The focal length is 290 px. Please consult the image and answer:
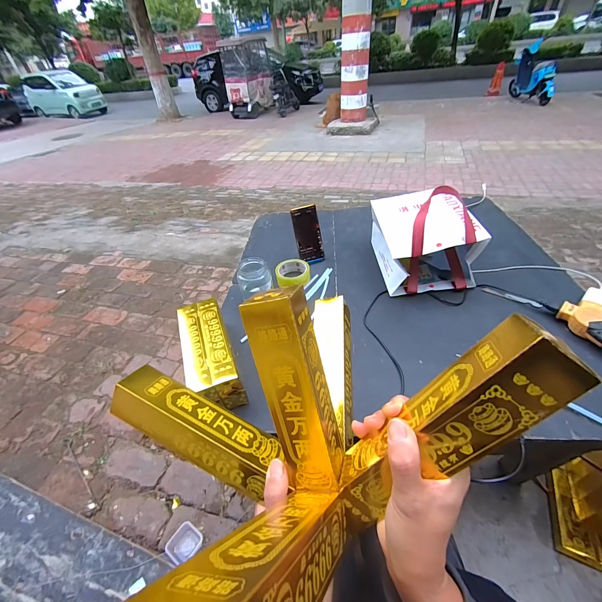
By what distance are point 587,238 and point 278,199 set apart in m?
2.331

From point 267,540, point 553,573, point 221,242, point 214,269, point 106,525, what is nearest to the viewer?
point 267,540

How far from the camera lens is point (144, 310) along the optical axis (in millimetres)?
1495

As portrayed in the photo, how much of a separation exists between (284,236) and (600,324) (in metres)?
0.790

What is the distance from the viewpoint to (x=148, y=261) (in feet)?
5.945

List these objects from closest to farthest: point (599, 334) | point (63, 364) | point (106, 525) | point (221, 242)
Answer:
point (599, 334) → point (106, 525) → point (63, 364) → point (221, 242)

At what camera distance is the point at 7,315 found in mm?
1565

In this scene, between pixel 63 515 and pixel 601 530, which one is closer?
pixel 601 530

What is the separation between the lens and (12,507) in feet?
2.895

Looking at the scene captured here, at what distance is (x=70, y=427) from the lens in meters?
1.069

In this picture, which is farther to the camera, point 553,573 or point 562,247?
point 562,247

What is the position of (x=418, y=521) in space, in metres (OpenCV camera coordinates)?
(0.083, 0.156, 0.204)

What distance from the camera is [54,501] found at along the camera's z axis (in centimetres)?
88.7

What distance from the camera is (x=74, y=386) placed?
119.8 cm

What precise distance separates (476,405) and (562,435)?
1.269 ft

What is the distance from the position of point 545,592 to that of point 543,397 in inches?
32.62

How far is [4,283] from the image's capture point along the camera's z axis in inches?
69.36

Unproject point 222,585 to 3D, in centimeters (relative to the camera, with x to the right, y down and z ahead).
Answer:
(-3.0, 10.9, 11.0)

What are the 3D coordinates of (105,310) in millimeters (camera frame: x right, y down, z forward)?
(-1030, 50, 1520)

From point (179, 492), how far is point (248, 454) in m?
0.817

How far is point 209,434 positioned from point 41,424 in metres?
1.246

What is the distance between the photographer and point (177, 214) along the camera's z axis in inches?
100.39

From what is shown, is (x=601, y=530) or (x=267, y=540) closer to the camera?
(x=267, y=540)
